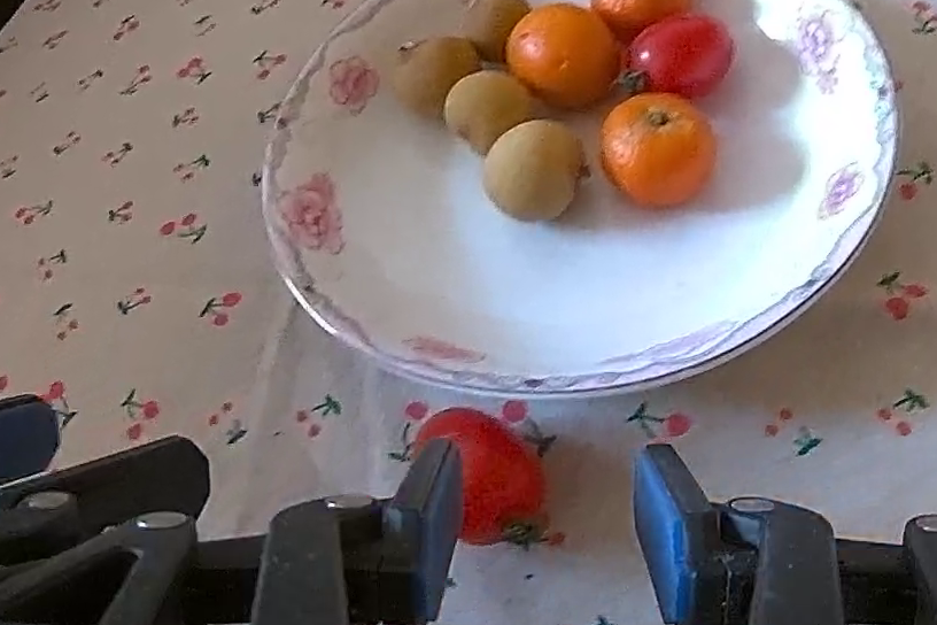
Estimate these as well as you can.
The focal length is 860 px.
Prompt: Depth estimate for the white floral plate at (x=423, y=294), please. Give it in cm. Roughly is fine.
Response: about 24 centimetres

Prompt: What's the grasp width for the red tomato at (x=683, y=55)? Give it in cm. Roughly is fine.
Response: about 3 centimetres

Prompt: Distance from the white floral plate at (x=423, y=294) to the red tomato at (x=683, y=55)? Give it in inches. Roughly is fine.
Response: about 4 inches

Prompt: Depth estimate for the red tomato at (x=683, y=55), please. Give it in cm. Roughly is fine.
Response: about 25 centimetres

